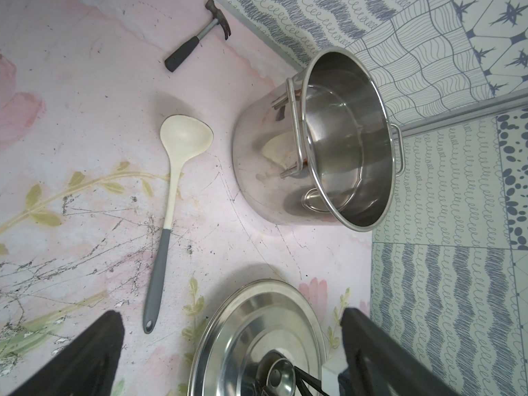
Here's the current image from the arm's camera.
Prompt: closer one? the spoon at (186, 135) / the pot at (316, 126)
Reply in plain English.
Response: The spoon is closest.

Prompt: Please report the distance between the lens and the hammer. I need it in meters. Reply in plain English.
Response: Roughly 0.365 m.

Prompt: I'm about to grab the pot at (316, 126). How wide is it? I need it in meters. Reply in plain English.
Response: About 0.296 m.

